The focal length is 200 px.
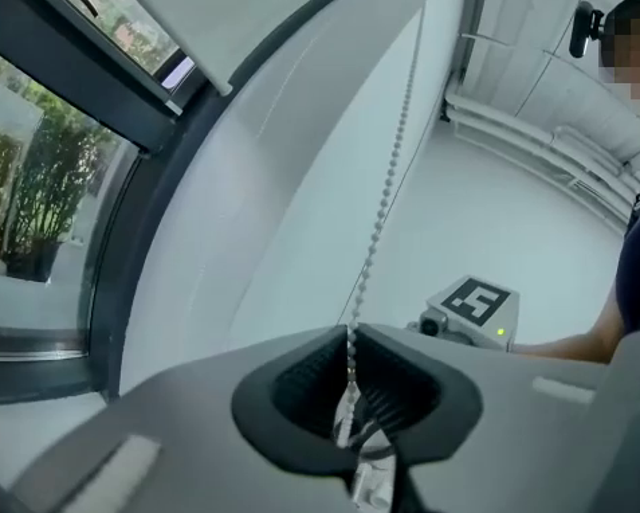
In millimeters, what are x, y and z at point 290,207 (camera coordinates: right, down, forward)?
(-35, -56, 230)

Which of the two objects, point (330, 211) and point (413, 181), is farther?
point (413, 181)

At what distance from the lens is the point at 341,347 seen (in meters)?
0.103

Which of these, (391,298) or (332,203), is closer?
(332,203)

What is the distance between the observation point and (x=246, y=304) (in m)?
0.249

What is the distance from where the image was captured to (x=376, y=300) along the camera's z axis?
5.523 feet

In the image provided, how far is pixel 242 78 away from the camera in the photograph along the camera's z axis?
0.281m

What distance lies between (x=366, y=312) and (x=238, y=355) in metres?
1.735

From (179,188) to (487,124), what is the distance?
2.121 m

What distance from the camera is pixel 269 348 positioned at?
0.288 ft

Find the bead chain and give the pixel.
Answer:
[389,190]

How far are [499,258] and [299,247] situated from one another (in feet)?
6.254

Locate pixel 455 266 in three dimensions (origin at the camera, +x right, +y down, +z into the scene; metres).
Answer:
(1.136, 0.114, 1.490)

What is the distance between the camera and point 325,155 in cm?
23.4

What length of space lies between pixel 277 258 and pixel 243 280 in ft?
0.163

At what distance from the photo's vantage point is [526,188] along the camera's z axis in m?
1.273

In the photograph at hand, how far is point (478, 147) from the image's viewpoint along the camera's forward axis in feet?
4.714

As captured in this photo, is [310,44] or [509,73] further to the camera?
[509,73]
